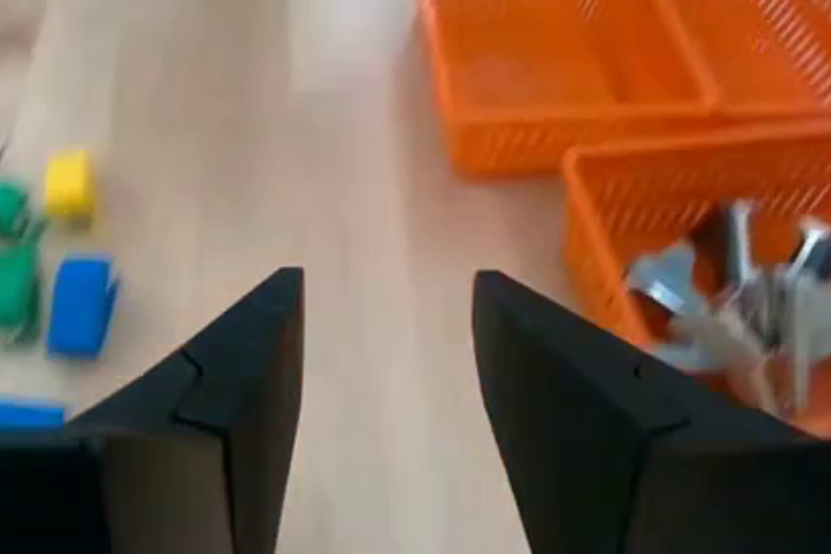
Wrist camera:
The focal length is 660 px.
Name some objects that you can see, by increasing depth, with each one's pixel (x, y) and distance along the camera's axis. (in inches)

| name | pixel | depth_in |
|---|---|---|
| blue block | [83, 292] | 9.9 |
| yellow block | [69, 193] | 10.9 |

